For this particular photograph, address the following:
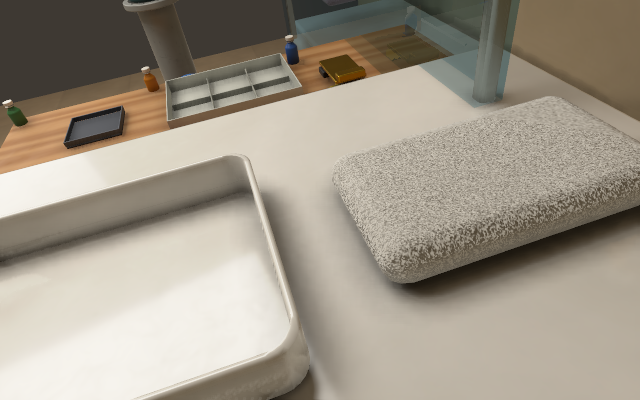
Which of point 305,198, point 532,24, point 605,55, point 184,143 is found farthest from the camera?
point 532,24

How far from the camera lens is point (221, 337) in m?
0.40

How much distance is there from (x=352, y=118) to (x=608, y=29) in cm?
102.3

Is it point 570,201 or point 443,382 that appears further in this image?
point 570,201

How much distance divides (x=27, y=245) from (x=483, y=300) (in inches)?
21.41

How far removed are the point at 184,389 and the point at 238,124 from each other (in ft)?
1.60

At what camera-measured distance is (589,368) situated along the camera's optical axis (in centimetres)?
33.5

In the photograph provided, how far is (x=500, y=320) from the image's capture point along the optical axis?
377mm

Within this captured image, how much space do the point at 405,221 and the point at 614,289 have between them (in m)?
0.20

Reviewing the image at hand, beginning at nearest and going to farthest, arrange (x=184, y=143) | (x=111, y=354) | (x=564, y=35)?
(x=111, y=354) < (x=184, y=143) < (x=564, y=35)

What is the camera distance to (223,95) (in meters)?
0.98

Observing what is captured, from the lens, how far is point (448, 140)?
1.647ft

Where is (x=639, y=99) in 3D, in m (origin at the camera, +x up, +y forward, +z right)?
(0.287, 1.181, 0.913)

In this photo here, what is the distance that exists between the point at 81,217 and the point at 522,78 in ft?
2.32

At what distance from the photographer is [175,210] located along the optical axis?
556 mm

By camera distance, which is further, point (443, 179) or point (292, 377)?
point (443, 179)

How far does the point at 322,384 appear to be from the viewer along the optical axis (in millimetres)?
354

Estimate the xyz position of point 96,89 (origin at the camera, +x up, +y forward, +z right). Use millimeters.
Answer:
(846, 3166, -1712)

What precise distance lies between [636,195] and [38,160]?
104.0 cm

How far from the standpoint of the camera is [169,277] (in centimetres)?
46.7

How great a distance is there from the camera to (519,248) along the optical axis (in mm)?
435

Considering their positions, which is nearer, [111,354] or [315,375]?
[315,375]

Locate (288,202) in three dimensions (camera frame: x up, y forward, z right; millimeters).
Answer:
(-3, 539, -41)
